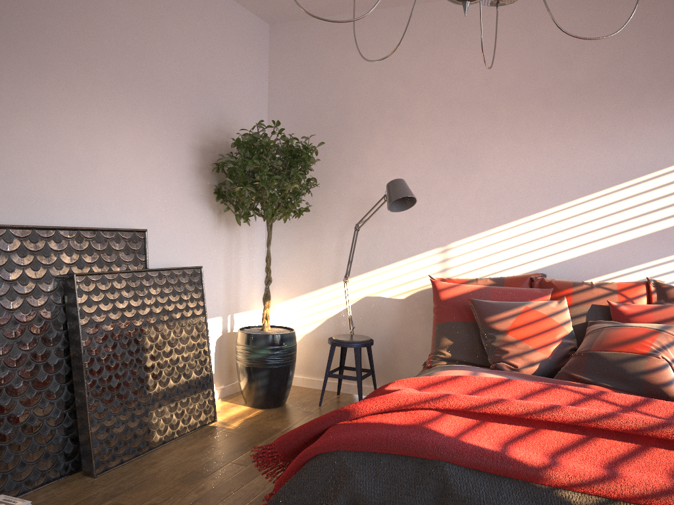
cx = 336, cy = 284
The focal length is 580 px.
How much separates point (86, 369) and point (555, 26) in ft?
11.6

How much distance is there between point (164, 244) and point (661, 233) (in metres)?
3.13

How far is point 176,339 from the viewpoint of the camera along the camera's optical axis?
352 centimetres

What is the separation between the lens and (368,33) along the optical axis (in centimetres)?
435

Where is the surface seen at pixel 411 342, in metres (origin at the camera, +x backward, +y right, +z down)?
(-4.37, 0.56, 0.43)

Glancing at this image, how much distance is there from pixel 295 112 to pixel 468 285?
2045 millimetres

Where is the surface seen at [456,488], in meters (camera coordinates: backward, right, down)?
(-1.93, 0.40, 0.67)

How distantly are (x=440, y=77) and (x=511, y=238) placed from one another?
125 cm

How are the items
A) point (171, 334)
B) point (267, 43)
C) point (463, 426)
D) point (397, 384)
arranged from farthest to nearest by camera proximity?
1. point (267, 43)
2. point (171, 334)
3. point (397, 384)
4. point (463, 426)

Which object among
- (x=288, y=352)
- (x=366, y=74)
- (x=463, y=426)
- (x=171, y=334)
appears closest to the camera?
(x=463, y=426)

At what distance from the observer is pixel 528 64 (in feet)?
12.8

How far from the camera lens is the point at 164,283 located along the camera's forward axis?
3.47 m

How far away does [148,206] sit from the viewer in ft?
11.6

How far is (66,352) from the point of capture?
2908 mm

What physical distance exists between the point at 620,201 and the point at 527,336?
124cm

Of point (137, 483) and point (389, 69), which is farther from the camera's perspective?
point (389, 69)

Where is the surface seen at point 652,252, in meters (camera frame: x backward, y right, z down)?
(-3.68, 1.99, -0.20)

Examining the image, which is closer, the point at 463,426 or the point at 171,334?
the point at 463,426

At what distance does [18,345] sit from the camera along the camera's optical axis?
8.75 feet

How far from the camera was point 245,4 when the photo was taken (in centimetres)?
429

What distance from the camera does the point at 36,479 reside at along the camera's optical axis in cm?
275

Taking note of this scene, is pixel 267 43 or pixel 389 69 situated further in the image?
pixel 267 43

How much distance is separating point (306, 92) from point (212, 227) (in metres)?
1.35
